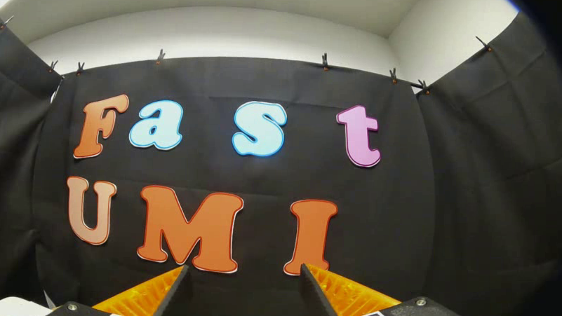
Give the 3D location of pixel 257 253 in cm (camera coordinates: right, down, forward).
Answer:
(-7.0, 36.2, 68.1)

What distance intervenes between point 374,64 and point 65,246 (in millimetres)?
2613

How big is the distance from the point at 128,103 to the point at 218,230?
727 millimetres

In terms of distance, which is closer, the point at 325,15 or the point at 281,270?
the point at 281,270

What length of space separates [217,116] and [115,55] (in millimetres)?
1211

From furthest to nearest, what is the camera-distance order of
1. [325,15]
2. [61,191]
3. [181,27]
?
1. [325,15]
2. [181,27]
3. [61,191]

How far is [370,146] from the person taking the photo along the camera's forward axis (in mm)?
861

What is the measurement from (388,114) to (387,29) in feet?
5.818

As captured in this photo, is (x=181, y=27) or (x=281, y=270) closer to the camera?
(x=281, y=270)

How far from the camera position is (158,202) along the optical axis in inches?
26.49

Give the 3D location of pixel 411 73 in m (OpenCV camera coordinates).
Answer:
(1.253, -0.888, 1.707)

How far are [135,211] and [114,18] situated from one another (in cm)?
192.4

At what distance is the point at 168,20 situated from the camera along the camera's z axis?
132.8 centimetres

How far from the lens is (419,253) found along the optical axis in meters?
0.739

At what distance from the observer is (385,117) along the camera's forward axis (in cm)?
91.7

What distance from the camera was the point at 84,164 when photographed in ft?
2.213

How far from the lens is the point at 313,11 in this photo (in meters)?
1.788

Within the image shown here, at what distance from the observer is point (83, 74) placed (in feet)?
2.660

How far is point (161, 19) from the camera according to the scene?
130.6 centimetres

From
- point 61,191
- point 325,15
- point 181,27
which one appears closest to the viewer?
point 61,191

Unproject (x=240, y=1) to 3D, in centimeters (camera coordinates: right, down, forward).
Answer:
(-30.4, -173.9, 164.3)

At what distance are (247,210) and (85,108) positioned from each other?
3.118 ft

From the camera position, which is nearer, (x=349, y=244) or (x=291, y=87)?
(x=349, y=244)
